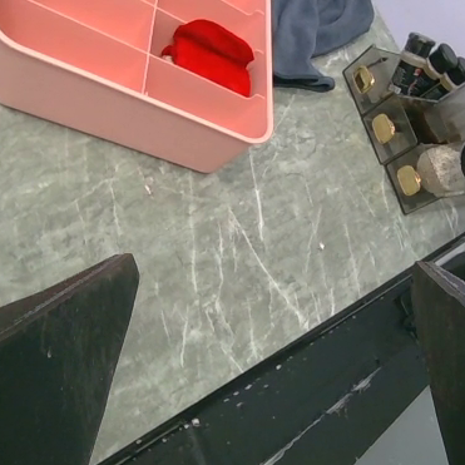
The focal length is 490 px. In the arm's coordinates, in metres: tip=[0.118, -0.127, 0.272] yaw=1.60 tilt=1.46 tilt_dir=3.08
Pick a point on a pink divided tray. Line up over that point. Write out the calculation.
Pink divided tray: pixel (84, 8)
Going straight down, the gripper lands at: (35, 395)
Offset right in the image: about -0.054 m, after correcting for the viewing angle (in raw pixels, the point is right of the landing spot)
Offset up in the image: about 0.323 m
Image right, in the arm's axes = (cos(yaw), sin(yaw)) = (cos(1.60), sin(1.60)) = (-0.029, 1.000)
Image up, in the arm's axes = (-sin(yaw), cos(yaw)) = (-1.000, -0.029)
Move = offset right * image right + offset up * image up = -0.054 * (-0.029, 1.000) + 0.323 * (-1.000, -0.029) = (-0.321, -0.063) m
Goal = tip + move = (0.118, -0.127) + (-0.321, -0.063) = (-0.203, -0.190) m
Distance to move = sqrt((-0.321)^2 + (-0.063)^2) = 0.327 m
Lined up already (within 0.02 m)? 0.327 >= 0.02, so no
